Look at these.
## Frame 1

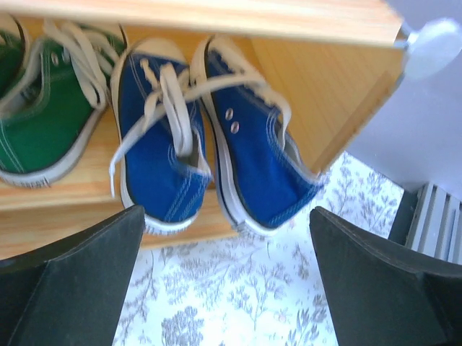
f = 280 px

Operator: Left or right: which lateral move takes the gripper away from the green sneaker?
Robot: Right.
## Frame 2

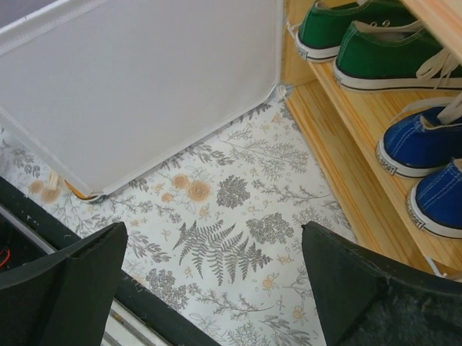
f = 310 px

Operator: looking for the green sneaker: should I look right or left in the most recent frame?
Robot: Right.
